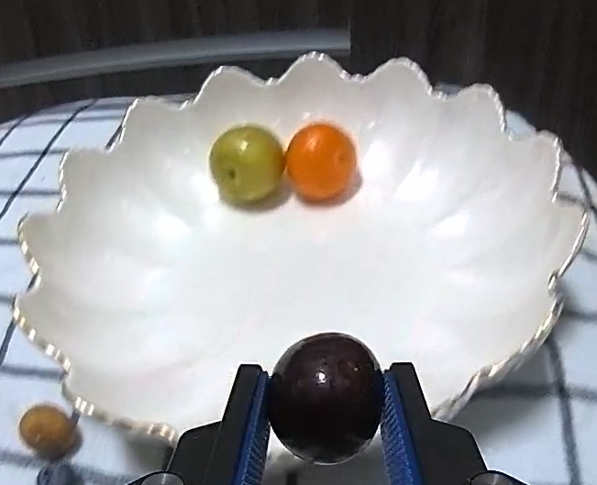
**Please compare pixel (594, 414) and the dark plum seen at (323, 410) and say which is nearer to the camera.**
dark plum seen at (323, 410)

**What's the depth of pixel (486, 165) in this frame? Answer in cm.**
31.1

**Determine whether pixel (347, 136) or pixel (163, 0) is closer to the camera.**
pixel (347, 136)

